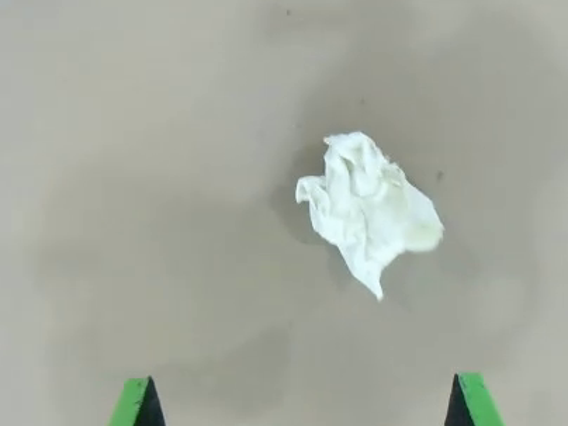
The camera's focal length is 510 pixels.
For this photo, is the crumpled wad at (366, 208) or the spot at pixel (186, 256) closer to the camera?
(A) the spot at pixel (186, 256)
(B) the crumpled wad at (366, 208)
B
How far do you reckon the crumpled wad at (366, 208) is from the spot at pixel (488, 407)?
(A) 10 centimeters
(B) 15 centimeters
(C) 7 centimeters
A
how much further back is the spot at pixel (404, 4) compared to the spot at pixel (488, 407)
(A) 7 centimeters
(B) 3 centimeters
A
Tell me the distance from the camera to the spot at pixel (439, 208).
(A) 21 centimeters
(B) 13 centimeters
A
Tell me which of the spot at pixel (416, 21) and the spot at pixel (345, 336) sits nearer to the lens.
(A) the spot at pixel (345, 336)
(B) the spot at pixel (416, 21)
B
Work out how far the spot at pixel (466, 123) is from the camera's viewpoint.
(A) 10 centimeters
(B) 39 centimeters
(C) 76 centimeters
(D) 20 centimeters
D
